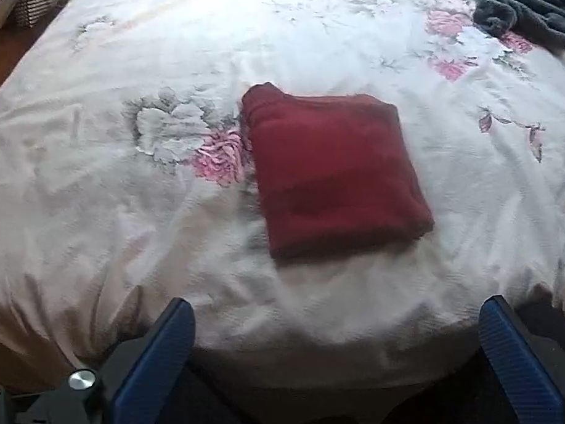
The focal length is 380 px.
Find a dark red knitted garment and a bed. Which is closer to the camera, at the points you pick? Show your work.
Dark red knitted garment: pixel (336, 169), depth: about 54.3 cm
Bed: pixel (102, 206), depth: about 47.8 cm
Compare the depths: 47.8 < 54.3
Closer: bed
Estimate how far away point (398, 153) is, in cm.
58.3
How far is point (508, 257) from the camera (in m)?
0.540
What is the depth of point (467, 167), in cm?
63.9
